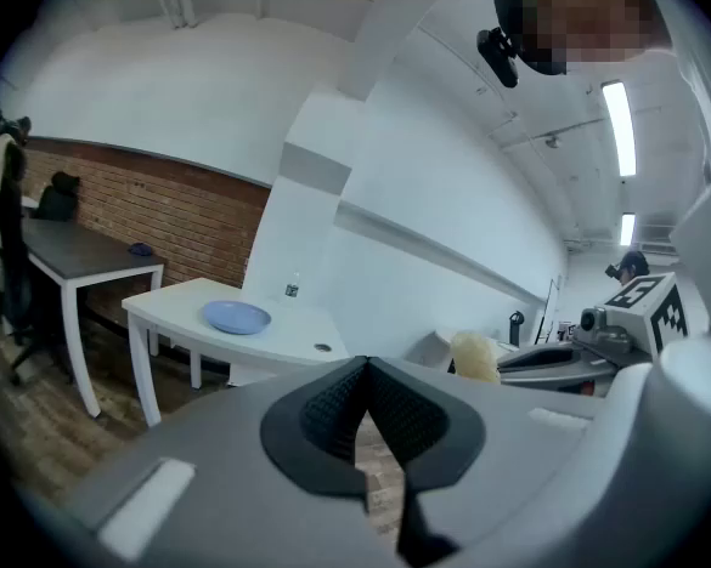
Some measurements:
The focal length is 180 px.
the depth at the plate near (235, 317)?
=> In camera coordinates, the plate near (235, 317) has a depth of 63 cm.
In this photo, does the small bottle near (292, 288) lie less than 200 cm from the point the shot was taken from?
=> yes
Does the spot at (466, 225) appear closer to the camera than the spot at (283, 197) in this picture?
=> no
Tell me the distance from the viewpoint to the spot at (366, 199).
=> The camera sees the spot at (366, 199) at a depth of 111 cm.
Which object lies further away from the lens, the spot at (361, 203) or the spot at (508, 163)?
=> Ranking the spot at (361, 203) and the spot at (508, 163) by depth, the farther comes out as the spot at (508, 163).
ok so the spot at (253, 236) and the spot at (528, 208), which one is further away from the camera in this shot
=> Between the spot at (253, 236) and the spot at (528, 208), the greater distance from the camera belongs to the spot at (528, 208).
